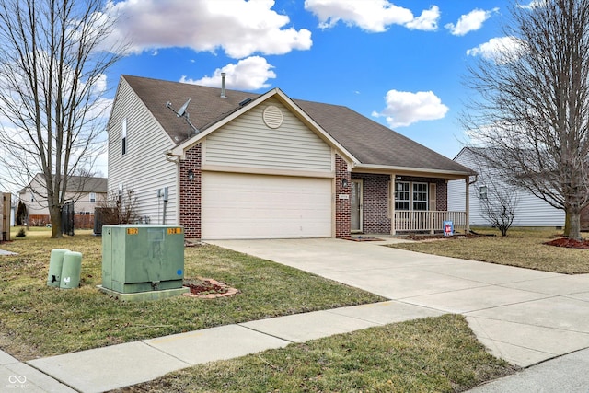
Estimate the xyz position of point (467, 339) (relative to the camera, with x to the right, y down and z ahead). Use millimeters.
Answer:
(1939, 1603, 5477)

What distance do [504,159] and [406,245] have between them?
19.5 feet

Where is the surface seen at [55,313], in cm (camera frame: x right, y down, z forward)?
(-303, 148, 618)

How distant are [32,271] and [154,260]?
11.6 feet

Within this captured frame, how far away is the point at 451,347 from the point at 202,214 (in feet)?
37.4

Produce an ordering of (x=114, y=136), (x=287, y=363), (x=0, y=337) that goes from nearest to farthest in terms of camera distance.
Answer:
(x=287, y=363), (x=0, y=337), (x=114, y=136)

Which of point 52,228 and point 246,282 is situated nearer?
point 246,282

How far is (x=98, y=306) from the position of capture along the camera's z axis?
21.2 ft

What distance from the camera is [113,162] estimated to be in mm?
24312

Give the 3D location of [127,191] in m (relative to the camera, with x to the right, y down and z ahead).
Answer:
(-7.15, -0.20, 20.88)

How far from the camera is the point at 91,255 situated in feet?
38.1

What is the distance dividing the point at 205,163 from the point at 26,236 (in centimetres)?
1143

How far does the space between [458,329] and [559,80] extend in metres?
14.9

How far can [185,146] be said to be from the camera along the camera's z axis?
15.0 m

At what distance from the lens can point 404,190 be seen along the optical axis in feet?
72.4

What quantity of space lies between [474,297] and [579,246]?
1071 centimetres

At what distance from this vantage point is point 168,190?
1585 cm

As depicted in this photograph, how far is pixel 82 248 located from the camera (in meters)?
13.1

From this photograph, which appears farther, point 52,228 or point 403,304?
point 52,228

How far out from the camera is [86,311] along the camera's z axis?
6.27 meters

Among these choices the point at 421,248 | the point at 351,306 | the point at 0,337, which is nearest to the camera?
the point at 0,337

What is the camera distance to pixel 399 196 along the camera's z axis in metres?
21.9

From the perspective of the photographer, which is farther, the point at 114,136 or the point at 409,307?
the point at 114,136
